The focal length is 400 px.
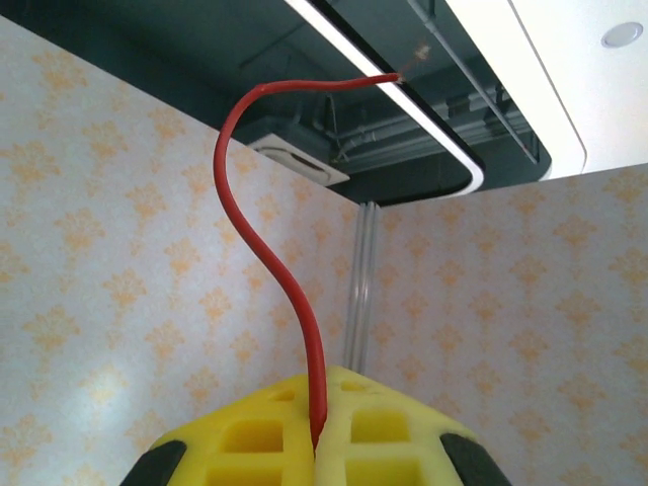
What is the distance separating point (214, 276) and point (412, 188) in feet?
10.13

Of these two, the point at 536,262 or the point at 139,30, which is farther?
the point at 139,30

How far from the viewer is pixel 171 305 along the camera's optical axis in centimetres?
58.1

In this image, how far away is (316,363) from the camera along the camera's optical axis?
84mm

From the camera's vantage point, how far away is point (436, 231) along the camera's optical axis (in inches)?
31.70

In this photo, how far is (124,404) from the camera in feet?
1.71

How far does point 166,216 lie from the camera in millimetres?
584

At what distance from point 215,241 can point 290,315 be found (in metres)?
0.21

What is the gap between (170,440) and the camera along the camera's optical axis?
0.207 feet

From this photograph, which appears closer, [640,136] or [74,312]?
[74,312]

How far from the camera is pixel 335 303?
32.95 inches

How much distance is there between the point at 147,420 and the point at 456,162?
3.28 metres

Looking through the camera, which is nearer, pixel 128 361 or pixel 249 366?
pixel 128 361

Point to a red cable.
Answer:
[265,253]

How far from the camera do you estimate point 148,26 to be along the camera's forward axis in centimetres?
296.3

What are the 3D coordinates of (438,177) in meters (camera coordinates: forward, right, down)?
(3.402, 1.025, -0.567)

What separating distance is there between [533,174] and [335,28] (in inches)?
80.74

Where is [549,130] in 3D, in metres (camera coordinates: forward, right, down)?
(2.397, 1.397, -0.691)
